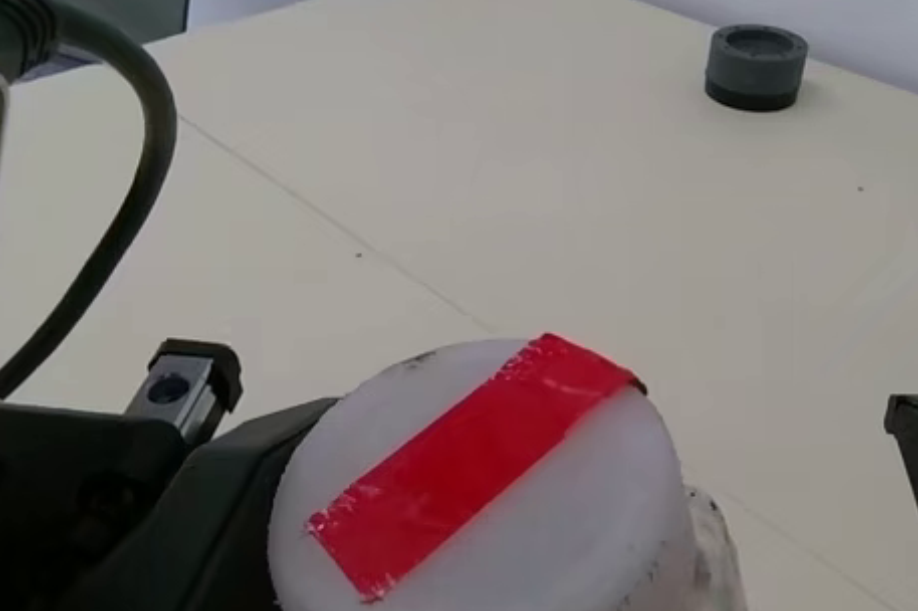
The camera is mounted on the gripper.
Prompt: Compute the depth of the red label strip at pixel (398, 513) in camera coordinates. Roughly is fine. Spell it out.
Response: Seven centimetres

Prompt: How long would the red label strip at pixel (398, 513) be if I held it up to a ruler? Roughly is fine. Spell it out.
Response: Three centimetres

